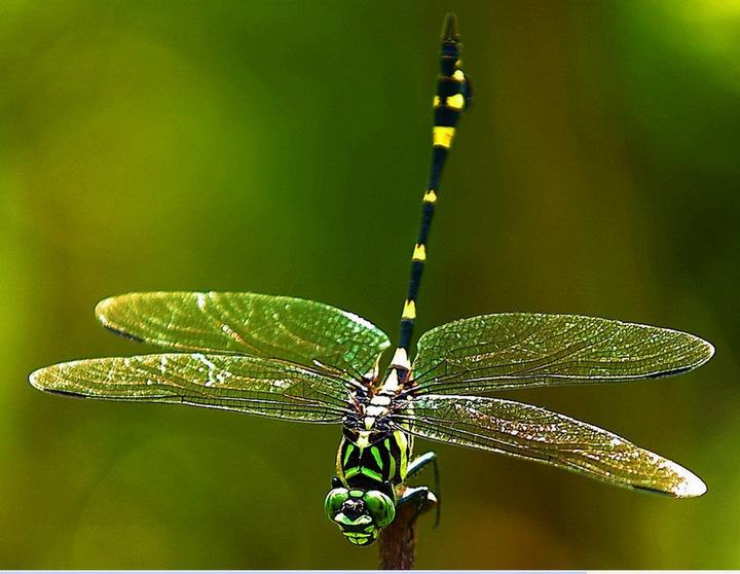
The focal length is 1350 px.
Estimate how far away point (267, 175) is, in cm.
21.7
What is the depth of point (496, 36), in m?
0.213
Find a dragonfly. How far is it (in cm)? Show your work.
Position in the image: (400, 390)
Opposite edges: (40, 369), (708, 359)
Span in the image = sqrt((708 - 40)^2 + (369 - 359)^2) = 668 px
Actual span ≈ 8.5 cm
Distance = focal length * actual span / span in the image = 1350 * 8.5 / 668 = 17.2 cm
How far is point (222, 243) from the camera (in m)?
0.217
